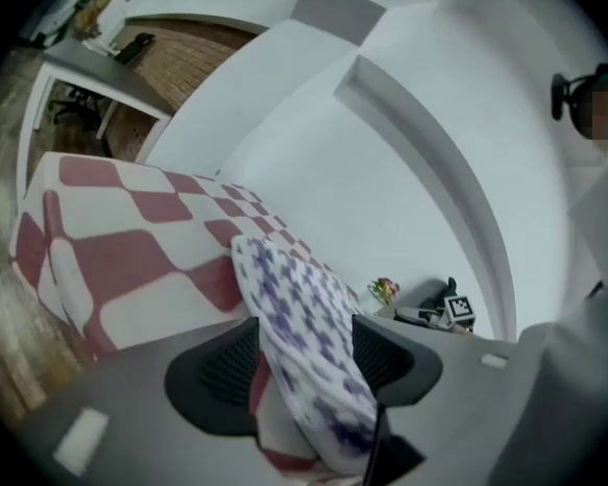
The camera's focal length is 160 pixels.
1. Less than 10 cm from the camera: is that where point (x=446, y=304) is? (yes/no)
No.
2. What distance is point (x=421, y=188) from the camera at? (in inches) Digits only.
23.5
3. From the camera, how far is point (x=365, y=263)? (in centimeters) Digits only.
69.0
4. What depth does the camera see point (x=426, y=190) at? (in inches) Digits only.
23.4
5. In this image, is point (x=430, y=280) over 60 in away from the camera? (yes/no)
No.
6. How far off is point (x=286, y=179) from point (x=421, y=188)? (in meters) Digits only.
0.623
